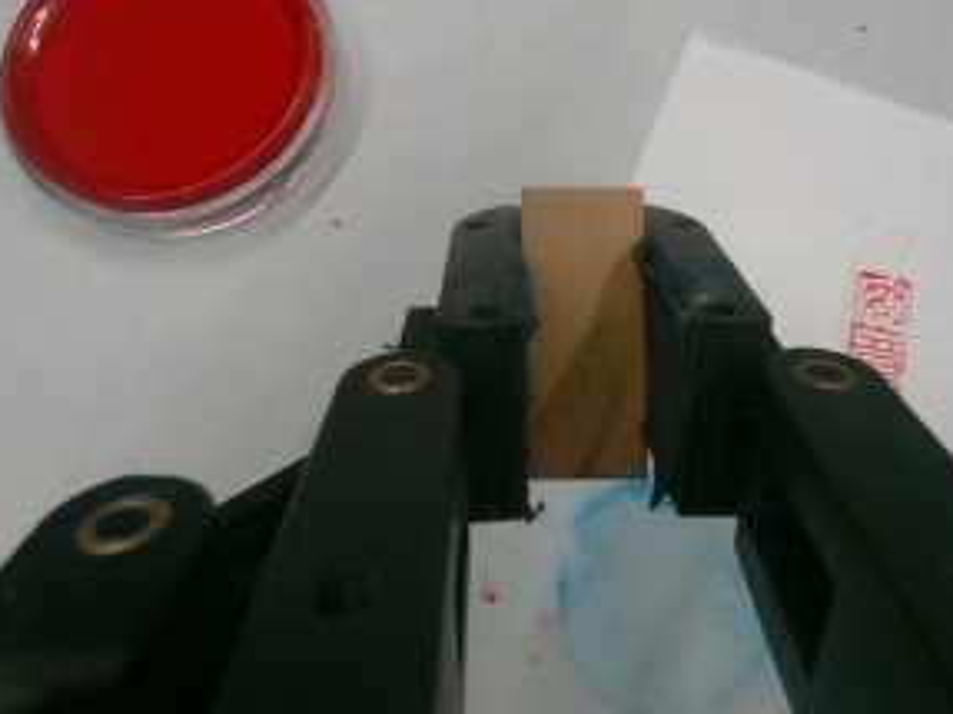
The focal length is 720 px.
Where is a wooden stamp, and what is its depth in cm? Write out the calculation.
Location: (586, 330)
Opposite edges: (582, 190), (582, 469)
Size in the image = 469 − 190 = 279 px
Physical size ≈ 3.9 cm
Distance from the camera = focal length × physical size / size in the image = 720 × 3.9 / 279 = 10.1 cm
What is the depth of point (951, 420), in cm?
16.0
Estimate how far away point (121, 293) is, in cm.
17.0
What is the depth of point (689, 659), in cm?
14.8
